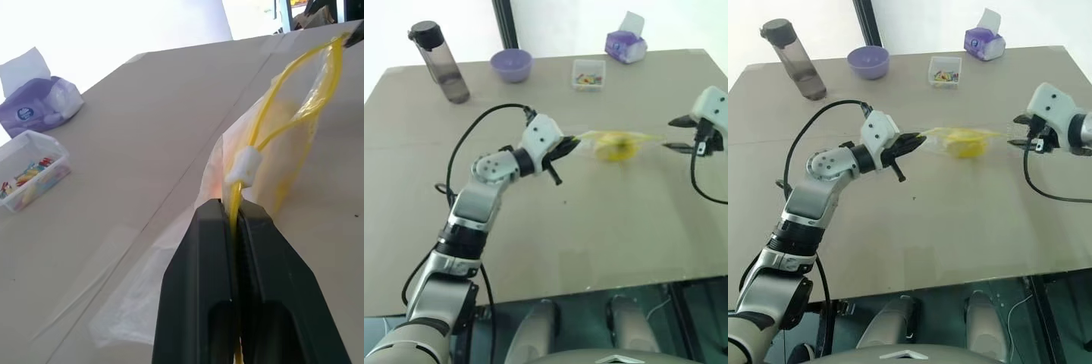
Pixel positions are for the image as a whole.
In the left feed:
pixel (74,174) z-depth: 17.4 in.
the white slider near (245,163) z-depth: 3.5 in.
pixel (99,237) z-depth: 12.4 in.
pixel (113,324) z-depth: 9.2 in.
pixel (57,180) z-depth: 17.5 in.
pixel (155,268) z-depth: 10.1 in.
